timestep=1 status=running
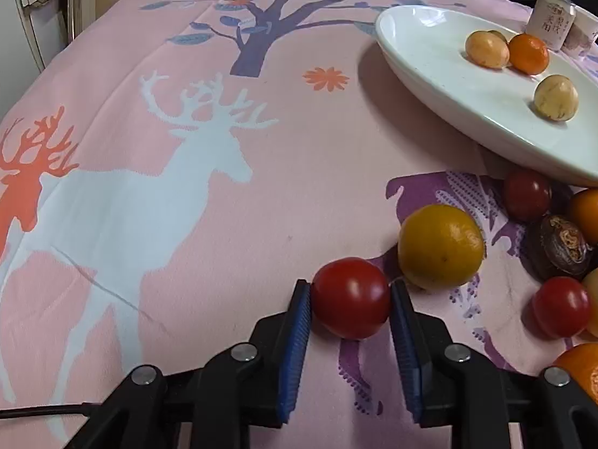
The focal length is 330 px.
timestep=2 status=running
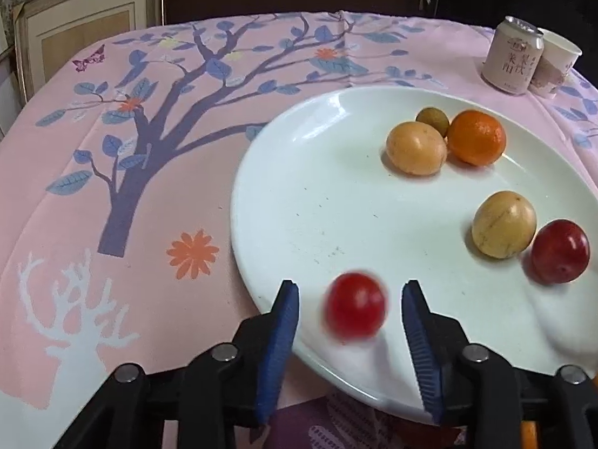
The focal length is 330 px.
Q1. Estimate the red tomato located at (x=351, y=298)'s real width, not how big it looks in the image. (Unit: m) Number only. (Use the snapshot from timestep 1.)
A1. 0.028

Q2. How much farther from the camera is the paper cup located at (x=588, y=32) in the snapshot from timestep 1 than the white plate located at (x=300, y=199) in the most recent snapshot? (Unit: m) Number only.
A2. 0.164

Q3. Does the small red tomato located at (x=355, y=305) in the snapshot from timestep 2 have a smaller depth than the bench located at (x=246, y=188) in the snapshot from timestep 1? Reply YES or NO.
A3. YES.

